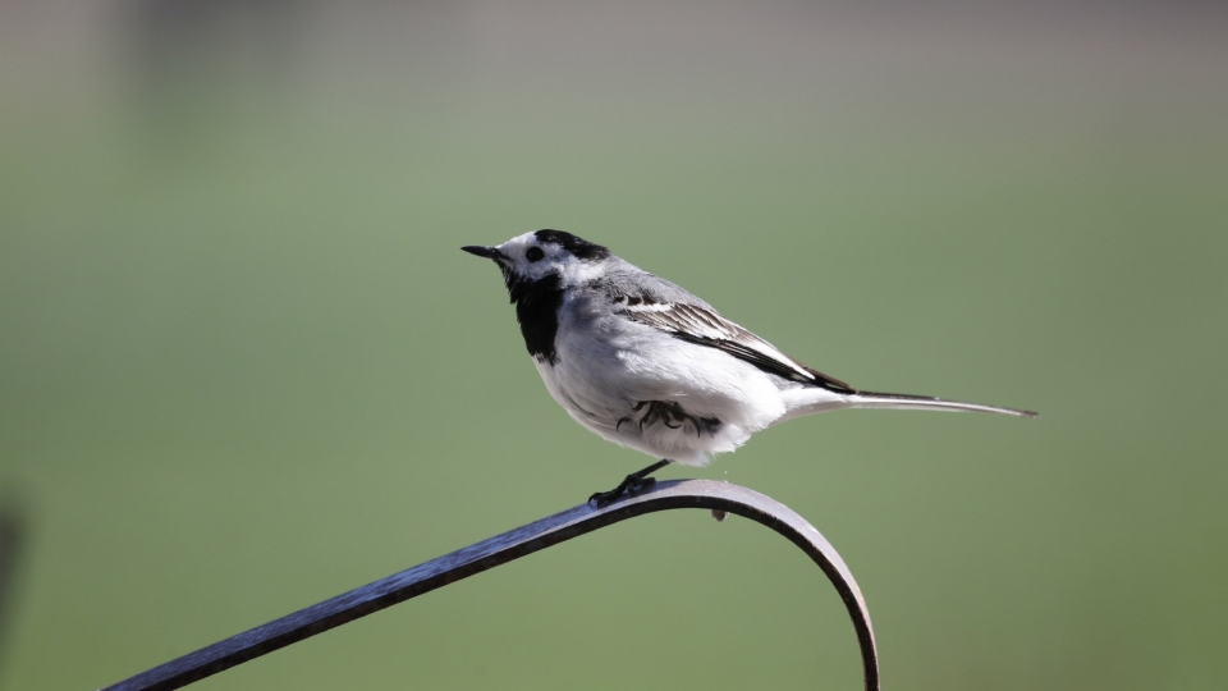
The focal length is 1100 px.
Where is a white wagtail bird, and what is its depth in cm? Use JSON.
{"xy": [661, 357], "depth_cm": 31.6}
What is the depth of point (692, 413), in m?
0.323
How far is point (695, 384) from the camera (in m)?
0.314
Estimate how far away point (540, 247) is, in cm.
34.1
